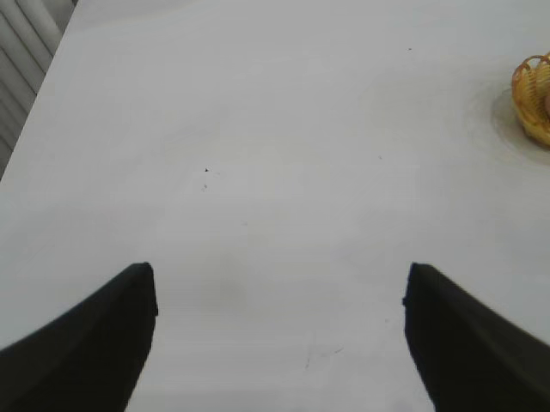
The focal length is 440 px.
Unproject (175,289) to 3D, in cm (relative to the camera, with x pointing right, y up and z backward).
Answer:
(-8.6, -7.9, -36.7)

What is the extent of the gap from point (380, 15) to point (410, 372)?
1.451 ft

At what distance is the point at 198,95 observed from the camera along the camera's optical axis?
49.8 cm

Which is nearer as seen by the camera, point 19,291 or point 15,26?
point 19,291

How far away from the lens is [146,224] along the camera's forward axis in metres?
0.403

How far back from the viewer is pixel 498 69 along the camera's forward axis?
1.676 ft

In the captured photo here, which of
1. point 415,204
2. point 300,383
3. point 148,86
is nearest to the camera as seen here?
point 300,383

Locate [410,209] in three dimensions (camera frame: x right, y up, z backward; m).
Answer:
(0.118, -0.013, -0.406)

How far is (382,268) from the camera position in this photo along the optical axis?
14.67 inches

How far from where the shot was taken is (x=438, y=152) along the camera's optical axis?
443 millimetres

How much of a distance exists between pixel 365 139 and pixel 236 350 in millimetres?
243

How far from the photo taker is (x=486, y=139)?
451 millimetres

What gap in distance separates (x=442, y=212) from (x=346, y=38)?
0.870 feet

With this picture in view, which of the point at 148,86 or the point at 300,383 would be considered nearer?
the point at 300,383

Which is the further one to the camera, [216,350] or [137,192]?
[137,192]

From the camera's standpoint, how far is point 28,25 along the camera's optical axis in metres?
0.623

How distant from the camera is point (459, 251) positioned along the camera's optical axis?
0.379 meters

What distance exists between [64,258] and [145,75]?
0.237 meters

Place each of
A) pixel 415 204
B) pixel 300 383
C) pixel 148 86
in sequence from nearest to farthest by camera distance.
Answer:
1. pixel 300 383
2. pixel 415 204
3. pixel 148 86

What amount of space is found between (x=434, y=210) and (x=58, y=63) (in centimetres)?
46.0

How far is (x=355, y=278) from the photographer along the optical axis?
14.50 inches

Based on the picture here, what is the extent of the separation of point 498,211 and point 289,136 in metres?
0.210

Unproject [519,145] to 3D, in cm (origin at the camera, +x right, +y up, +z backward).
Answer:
(23.8, 4.9, -44.6)
